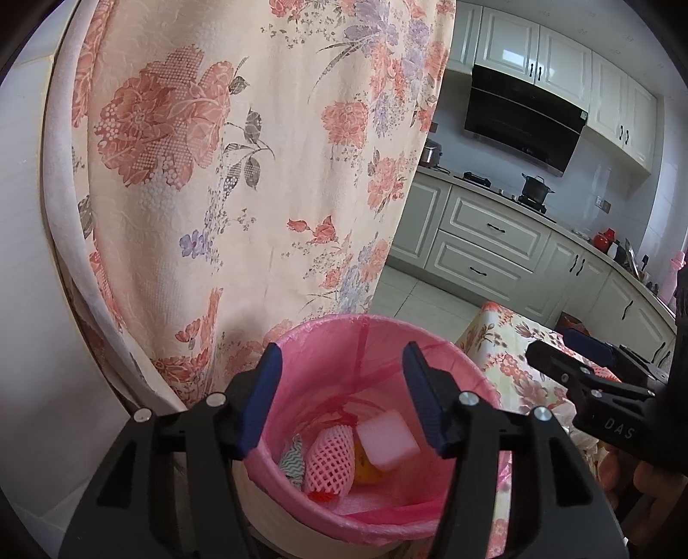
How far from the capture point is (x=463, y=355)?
0.269 meters

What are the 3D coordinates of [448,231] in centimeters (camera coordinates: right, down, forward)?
(71.4, -35.0, 166.6)

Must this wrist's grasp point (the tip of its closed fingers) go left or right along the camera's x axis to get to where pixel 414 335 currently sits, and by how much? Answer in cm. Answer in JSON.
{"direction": "right", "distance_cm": 8.5}

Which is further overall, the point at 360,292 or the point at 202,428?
the point at 360,292

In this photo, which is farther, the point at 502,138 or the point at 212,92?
the point at 502,138

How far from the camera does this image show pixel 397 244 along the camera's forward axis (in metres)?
1.895

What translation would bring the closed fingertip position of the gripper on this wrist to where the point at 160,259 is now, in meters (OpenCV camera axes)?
(-0.120, -0.050, 0.015)

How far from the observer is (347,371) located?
13.36 inches

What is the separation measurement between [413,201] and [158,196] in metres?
1.763

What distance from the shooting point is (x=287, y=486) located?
0.127 m

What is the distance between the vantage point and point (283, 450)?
295mm

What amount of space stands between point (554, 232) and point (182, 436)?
1.907 meters

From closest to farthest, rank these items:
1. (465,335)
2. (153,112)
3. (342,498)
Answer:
(153,112) → (342,498) → (465,335)

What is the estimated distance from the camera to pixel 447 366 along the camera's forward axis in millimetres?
280

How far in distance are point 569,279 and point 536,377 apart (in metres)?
1.549

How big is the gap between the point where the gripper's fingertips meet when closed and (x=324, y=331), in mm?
157

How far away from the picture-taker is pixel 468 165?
6.065 ft

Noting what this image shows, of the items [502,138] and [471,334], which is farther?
[502,138]

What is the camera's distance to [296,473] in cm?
26.2

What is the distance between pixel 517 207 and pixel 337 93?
158.1 cm

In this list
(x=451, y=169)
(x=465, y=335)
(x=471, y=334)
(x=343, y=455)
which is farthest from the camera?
(x=451, y=169)

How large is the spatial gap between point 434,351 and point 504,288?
5.419 feet

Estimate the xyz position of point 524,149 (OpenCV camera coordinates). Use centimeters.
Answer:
(141.3, -103.3, 150.6)

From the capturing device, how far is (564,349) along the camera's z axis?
0.436 meters

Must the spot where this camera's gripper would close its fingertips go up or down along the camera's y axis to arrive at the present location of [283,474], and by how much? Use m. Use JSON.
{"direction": "down", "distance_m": 0.088}

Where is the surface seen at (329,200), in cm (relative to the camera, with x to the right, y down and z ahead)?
(-1.8, -11.1, 34.5)

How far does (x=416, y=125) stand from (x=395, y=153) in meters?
0.135
